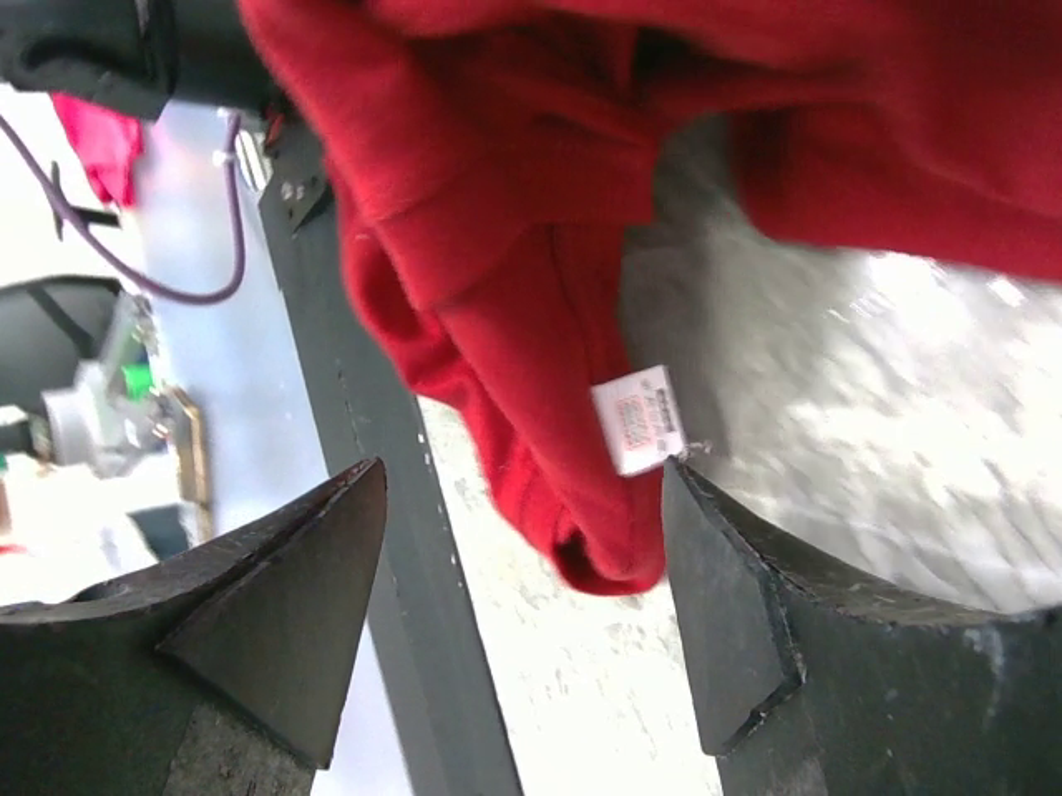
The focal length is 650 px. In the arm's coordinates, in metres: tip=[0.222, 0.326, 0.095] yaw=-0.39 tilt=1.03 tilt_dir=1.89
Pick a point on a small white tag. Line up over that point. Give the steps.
Small white tag: pixel (636, 405)
Where the gripper would land: (666, 438)
Offset right in the image ≈ -0.006 m
Offset up in the image ≈ 0.009 m
Image right, in the arm's axes = (cos(yaw), sin(yaw)) = (cos(-0.39), sin(-0.39)) = (0.925, -0.380)
Image up, in the arm's axes = (-sin(yaw), cos(yaw)) = (0.380, 0.925)
Move = offset right × image right + offset up × image up = -0.006 × (0.925, -0.380) + 0.009 × (0.380, 0.925) = (-0.002, 0.011) m
Goal = tip + move = (0.222, 0.326) + (-0.002, 0.011) = (0.220, 0.337) m
Distance to move = √((-0.002)² + 0.011²) = 0.011 m
Lined up before the move (within 0.02 m)? 0.011 < 0.02, so yes
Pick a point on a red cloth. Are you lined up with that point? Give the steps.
Red cloth: pixel (492, 131)
Where the gripper would land: (666, 438)
Offset right in the image ≈ -0.006 m
Offset up in the image ≈ 0.076 m
Image right, in the arm's axes = (cos(yaw), sin(yaw)) = (cos(-0.39), sin(-0.39)) = (0.925, -0.380)
Image up, in the arm's axes = (-sin(yaw), cos(yaw)) = (0.380, 0.925)
Move = offset right × image right + offset up × image up = -0.006 × (0.925, -0.380) + 0.076 × (0.380, 0.925) = (0.023, 0.073) m
Goal = tip + move = (0.222, 0.326) + (0.023, 0.073) = (0.245, 0.399) m
Distance to move = √(0.023² + 0.073²) = 0.077 m
Lined up (within 0.02 m)? 0.077 ≥ 0.02, so no
